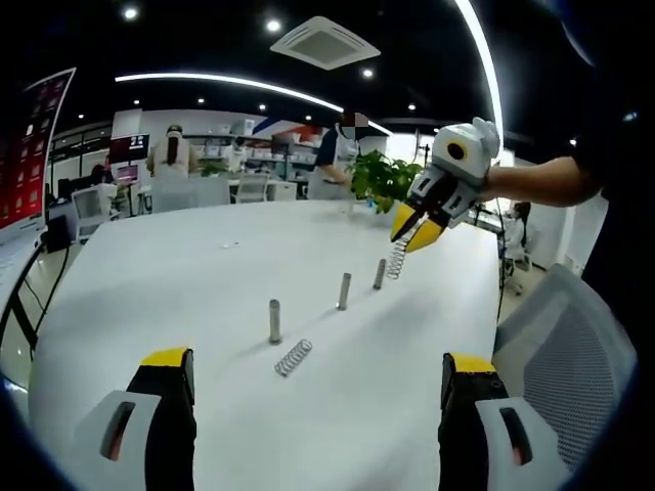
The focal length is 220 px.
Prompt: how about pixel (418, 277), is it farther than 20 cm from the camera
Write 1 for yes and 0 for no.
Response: 1

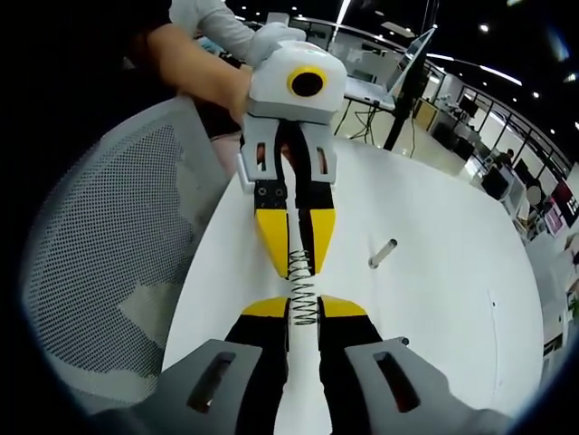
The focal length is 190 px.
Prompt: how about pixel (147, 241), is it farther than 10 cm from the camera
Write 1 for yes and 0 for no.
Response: 1

